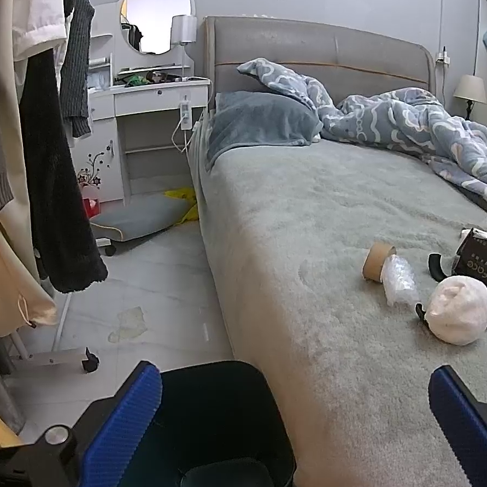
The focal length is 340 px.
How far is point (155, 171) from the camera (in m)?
1.792
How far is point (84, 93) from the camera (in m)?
0.816
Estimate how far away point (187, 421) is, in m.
0.502
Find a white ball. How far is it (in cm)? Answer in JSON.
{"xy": [457, 312], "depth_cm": 27.5}
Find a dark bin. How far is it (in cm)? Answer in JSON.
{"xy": [208, 475], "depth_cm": 55.3}
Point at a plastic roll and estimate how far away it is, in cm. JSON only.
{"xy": [381, 251], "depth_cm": 36.7}
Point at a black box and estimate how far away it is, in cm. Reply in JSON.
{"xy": [481, 256], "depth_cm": 35.6}
